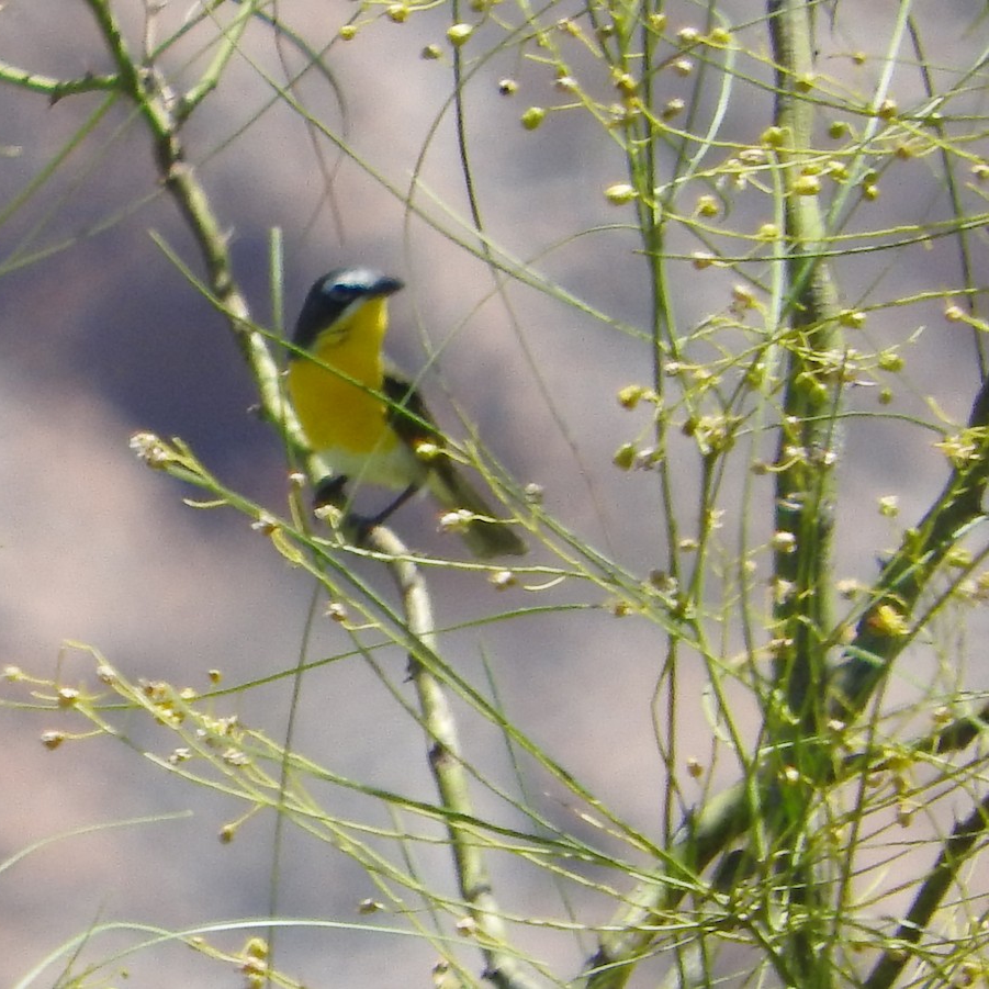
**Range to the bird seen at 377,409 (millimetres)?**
roughly 895 mm

